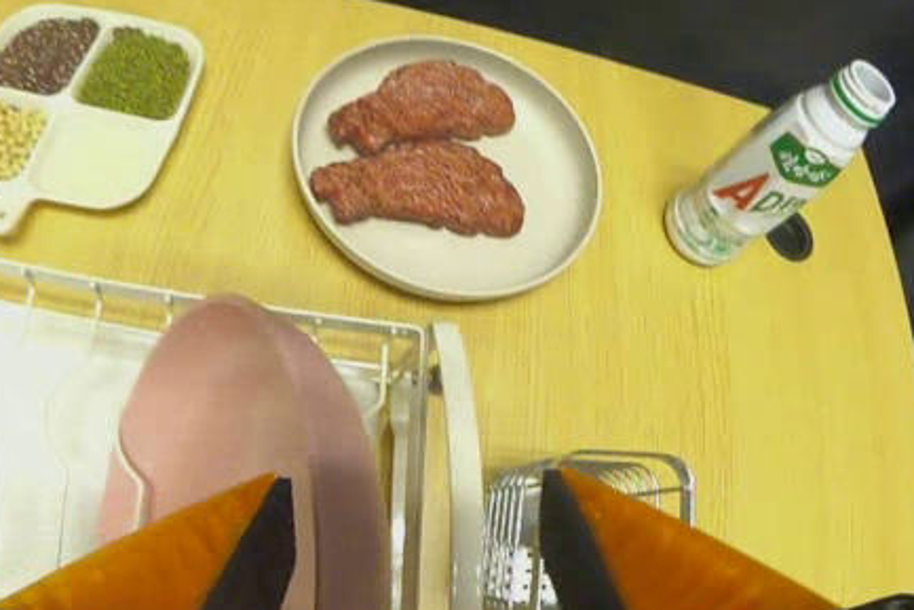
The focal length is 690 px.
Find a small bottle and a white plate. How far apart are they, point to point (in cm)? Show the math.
Small bottle: at (798, 146), depth ≈ 33.9 cm
White plate: at (461, 269), depth ≈ 38.9 cm
Difference across the image ≈ 19.9 cm
Depth difference = 38.9 − 33.9 = 5.0 cm
Distance = √(difference across the image² + depth difference²) = √(19.9² + 5.0²) = 20.5 cm
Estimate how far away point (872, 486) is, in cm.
38.2
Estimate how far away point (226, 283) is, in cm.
35.6
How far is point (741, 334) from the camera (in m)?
0.421
